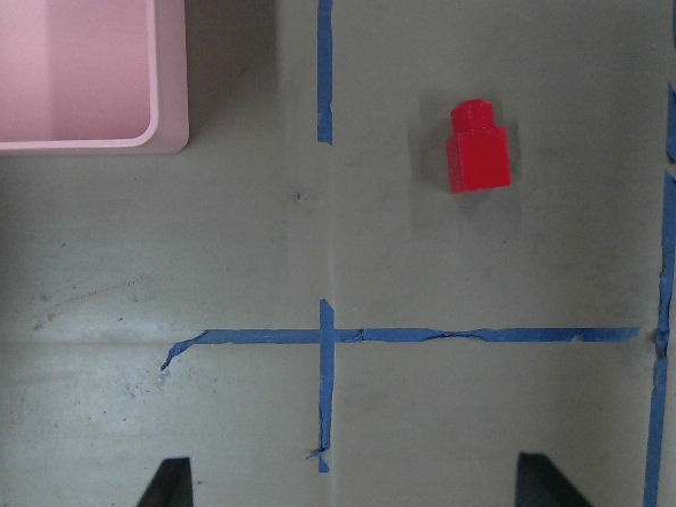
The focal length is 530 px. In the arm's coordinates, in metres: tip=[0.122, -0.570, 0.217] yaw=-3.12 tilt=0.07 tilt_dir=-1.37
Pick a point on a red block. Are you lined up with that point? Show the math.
Red block: pixel (478, 157)
Spot straight below the gripper: (334, 344)
Gap right in the picture ≈ 0.092 m
Gap up in the picture ≈ 0.122 m
Picture right, in the arm's axes = (cos(yaw), sin(yaw)) = (cos(-3.12), sin(-3.12)) = (-1.000, -0.022)
Picture up, in the arm's axes = (-sin(yaw), cos(yaw)) = (0.022, -1.000)
Move = gap right × picture right + gap up × picture up = 0.092 × (-1.000, -0.022) + 0.122 × (0.022, -1.000) = (-0.089, -0.124) m
Target = tip + move = (0.122, -0.570) + (-0.089, -0.124) = (0.033, -0.694) m
Distance to move = √((-0.089)² + (-0.124)²) = 0.153 m
Lined up (within 0.02 m)? 0.153 ≥ 0.02, so no
